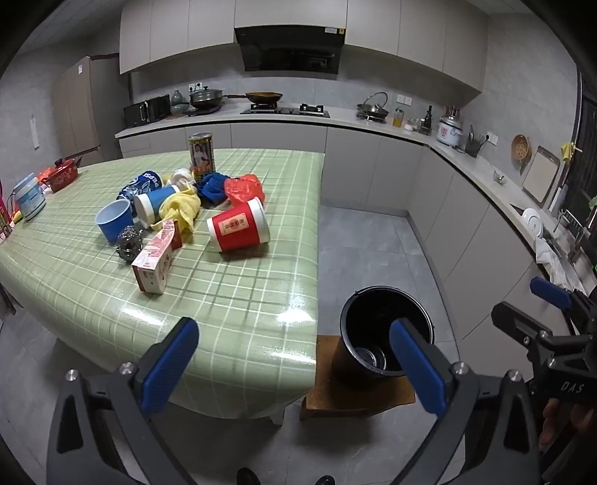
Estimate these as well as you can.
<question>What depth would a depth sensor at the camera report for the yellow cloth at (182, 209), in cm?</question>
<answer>33.1</answer>
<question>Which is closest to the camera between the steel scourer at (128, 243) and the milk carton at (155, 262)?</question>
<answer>milk carton</answer>
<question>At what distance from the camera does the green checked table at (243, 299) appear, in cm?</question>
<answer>27.7</answer>
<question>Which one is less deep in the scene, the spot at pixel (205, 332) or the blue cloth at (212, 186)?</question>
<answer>spot at pixel (205, 332)</answer>
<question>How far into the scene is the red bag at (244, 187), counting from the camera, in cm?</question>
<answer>39.2</answer>
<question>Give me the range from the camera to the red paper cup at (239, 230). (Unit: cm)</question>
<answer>30.6</answer>
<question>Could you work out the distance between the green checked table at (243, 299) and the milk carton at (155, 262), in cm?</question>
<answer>12.1</answer>
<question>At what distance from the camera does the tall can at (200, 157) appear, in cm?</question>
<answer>41.2</answer>
